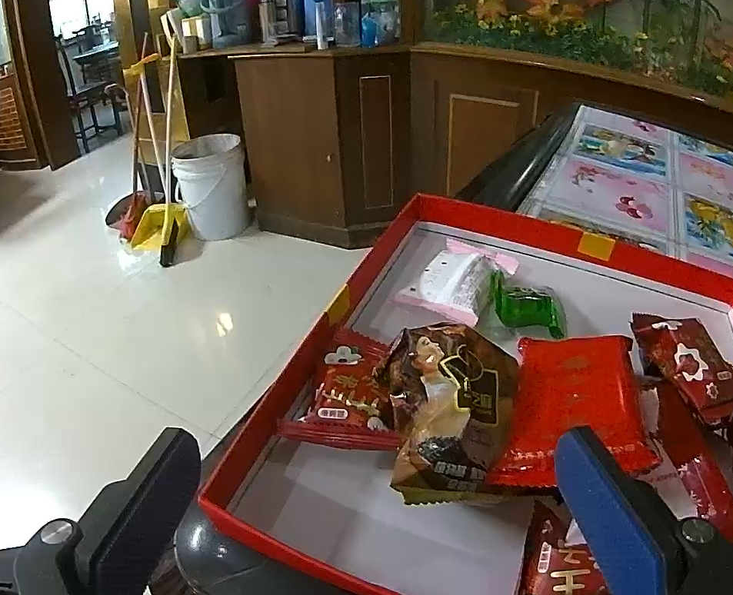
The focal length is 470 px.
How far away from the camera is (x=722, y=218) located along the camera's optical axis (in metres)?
0.40

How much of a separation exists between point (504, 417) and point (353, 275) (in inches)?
4.54

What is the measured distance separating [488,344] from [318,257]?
1562 millimetres

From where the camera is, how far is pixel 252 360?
1.35 m

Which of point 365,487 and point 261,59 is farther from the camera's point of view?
point 261,59

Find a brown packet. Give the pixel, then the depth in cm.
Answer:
(453,401), 16.7 cm

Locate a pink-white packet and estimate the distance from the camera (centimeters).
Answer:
(449, 275), 27.3 centimeters

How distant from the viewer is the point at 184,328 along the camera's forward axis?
1465 millimetres

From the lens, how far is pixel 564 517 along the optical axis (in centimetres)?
15.7

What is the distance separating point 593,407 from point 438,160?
148.0cm

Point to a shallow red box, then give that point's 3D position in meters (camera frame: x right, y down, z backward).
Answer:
(668,262), at (0.211, -0.025, -0.283)

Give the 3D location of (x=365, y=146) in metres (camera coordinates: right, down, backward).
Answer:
(-0.004, -0.508, -1.542)

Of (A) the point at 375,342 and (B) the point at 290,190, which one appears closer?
(A) the point at 375,342

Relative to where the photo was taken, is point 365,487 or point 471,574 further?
point 365,487

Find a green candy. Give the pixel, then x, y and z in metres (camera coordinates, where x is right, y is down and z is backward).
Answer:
(525,308), at (0.088, 0.006, -0.252)

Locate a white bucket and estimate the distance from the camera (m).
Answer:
[211, 182], 1.730 m

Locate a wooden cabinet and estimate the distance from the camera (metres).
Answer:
[323, 142], 1.538 metres

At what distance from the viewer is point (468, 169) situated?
4.987 feet

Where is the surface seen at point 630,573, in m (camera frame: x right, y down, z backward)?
(0.047, 0.049, -0.065)

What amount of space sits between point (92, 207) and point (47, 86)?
4.586 ft

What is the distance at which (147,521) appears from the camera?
7.6 centimetres

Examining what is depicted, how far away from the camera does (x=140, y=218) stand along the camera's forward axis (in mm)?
1953

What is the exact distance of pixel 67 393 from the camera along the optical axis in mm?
1244
